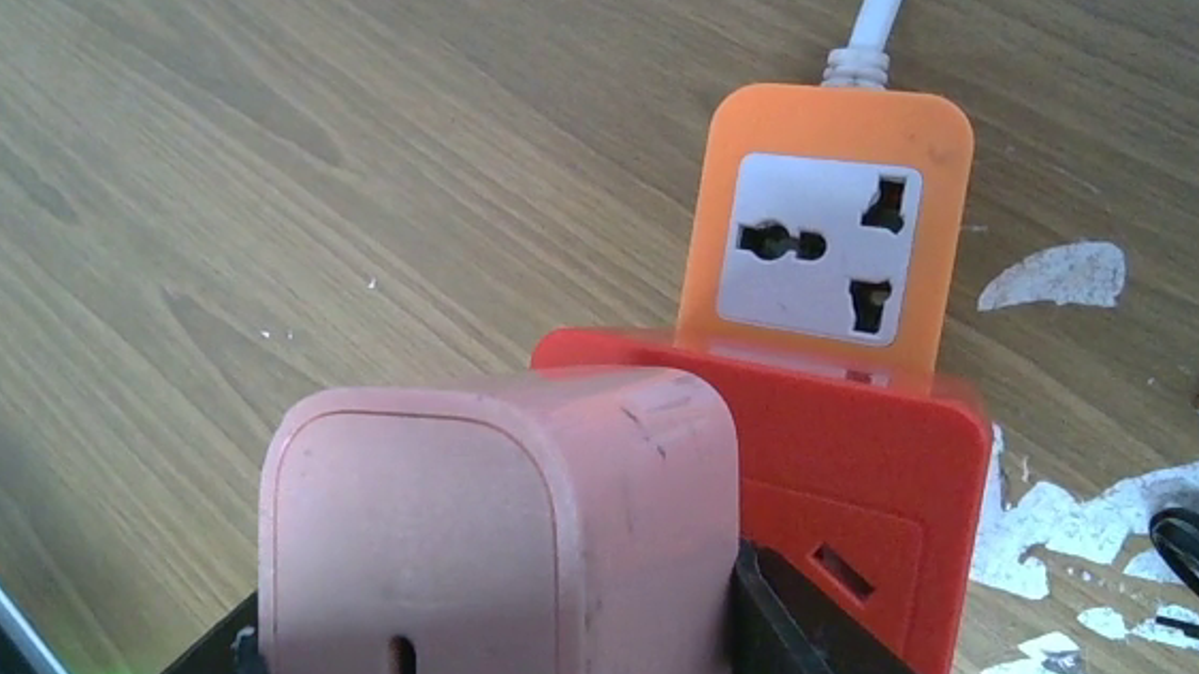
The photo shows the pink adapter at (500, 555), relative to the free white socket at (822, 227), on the left.
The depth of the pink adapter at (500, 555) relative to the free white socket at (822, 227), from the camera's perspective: closer.
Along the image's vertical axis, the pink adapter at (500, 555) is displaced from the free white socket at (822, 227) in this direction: down.
